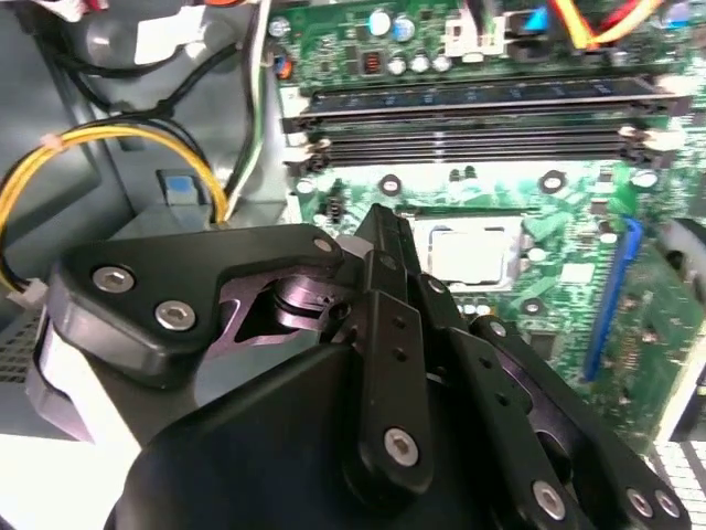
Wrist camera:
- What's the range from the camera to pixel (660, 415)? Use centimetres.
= 17.7
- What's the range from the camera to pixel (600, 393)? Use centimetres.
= 23.8
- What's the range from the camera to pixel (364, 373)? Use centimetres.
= 7.6
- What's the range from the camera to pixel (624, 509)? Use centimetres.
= 7.5
